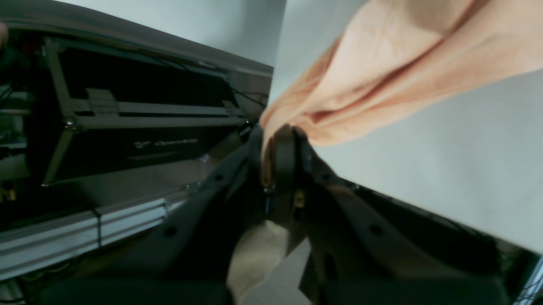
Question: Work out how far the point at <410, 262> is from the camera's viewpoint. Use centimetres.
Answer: Maybe 5.2 cm.

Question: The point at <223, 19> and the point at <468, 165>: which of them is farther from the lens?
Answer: It would be the point at <223, 19>.

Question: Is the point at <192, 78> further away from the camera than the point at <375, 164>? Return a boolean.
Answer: True

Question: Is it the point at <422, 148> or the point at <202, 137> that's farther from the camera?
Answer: It would be the point at <202, 137>.

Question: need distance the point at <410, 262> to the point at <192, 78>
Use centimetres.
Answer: ~125.6 cm

